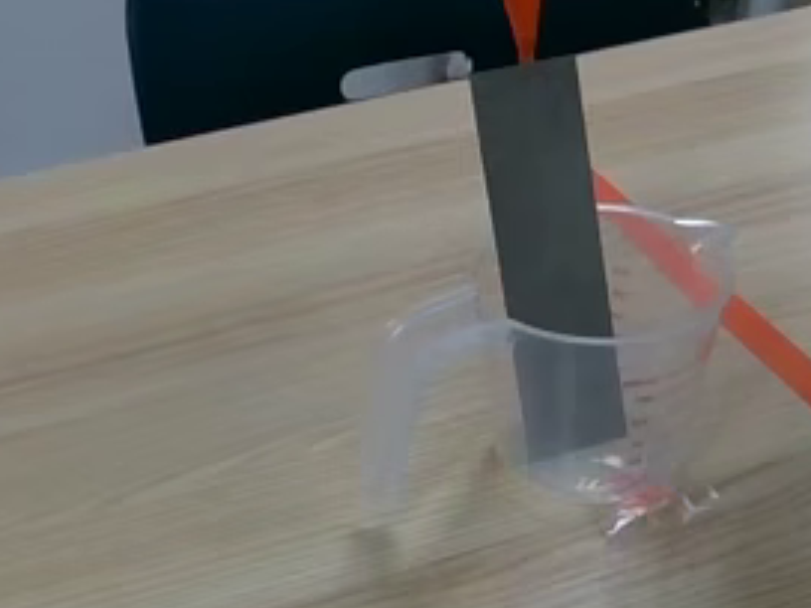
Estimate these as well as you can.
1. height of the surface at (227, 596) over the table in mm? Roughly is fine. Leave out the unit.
0
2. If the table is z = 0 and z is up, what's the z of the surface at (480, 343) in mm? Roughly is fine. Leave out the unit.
77
